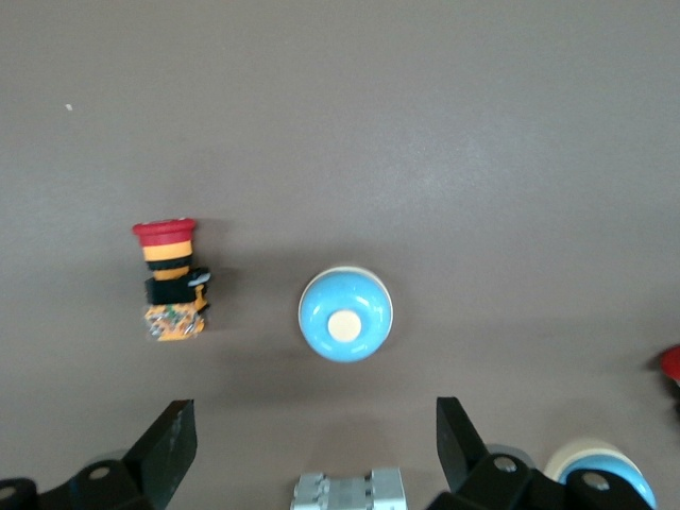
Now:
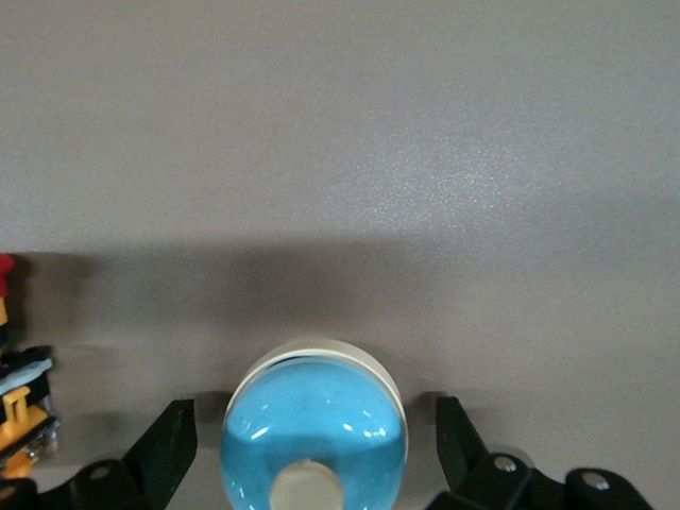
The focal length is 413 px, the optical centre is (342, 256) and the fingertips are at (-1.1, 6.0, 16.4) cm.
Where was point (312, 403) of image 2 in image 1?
[345, 288]
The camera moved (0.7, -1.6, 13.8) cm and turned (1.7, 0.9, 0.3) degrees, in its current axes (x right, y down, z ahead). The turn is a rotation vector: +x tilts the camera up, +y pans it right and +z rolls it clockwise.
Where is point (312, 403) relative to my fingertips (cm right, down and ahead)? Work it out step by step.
Same point in image 1: (345, 288)
Lens distortion: small
Without the rotation = (345, 288) rotated by (-1.7, -0.9, -0.3) degrees = (339, 300)
Disparity in y = 300 - 403 = -103 px
Pixels from centre = 300 - 256 = 44 px
Depth = (focal length * move down - pixels from centre * move ahead) / disparity = (413 * (-1.6) - 44 * 13.8) / (-103) = (-660.8 - 607.2) / (-103) = -1268 / (-103) = 12.3 cm
Right of the camera = (x - centre x) * depth / focal length = (312 - 342) * 12.3 / 413 = -0.9 cm
Down from the camera = (y - centre y) * depth / focal length = (403 - 256) * 12.3 / 413 = 4.4 cm
From the fingertips = (right, down, depth) - fingertips = (-0.9, 4.4, 12.3) - (-1.1, 6.0, 16.4) = (0.2, -1.6, -4.1) cm
Is that point where the fingertips would close? no
